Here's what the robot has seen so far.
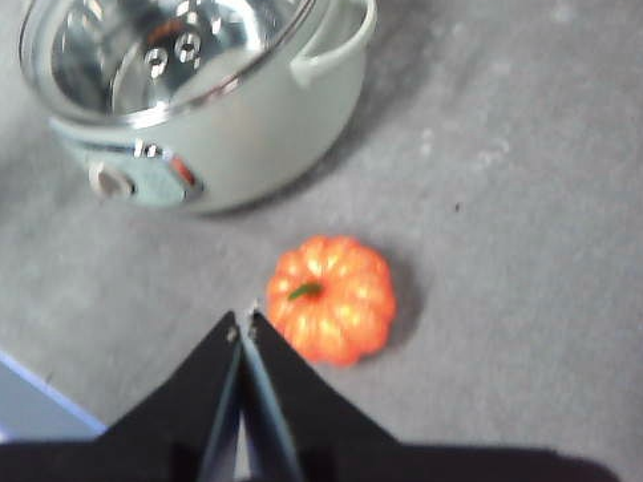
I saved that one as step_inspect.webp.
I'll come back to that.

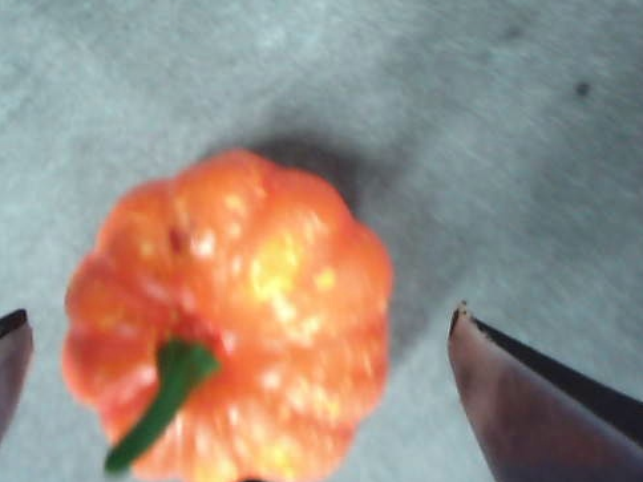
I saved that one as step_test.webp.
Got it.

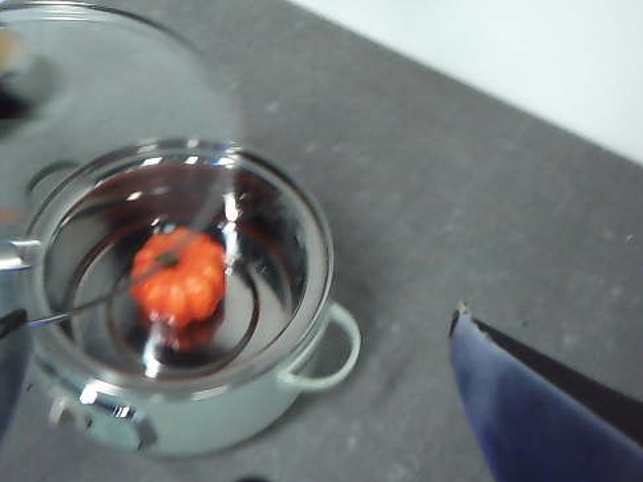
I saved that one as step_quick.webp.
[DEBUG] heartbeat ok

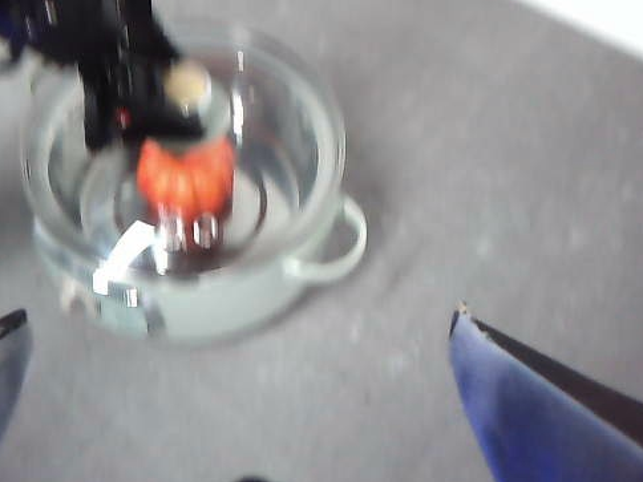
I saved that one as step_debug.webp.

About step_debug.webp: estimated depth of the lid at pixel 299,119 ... 49 centimeters.
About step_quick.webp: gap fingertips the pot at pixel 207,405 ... 28 centimeters.
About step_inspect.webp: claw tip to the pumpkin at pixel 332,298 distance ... 24 centimeters.
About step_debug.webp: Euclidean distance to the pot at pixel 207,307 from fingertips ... 29 centimeters.
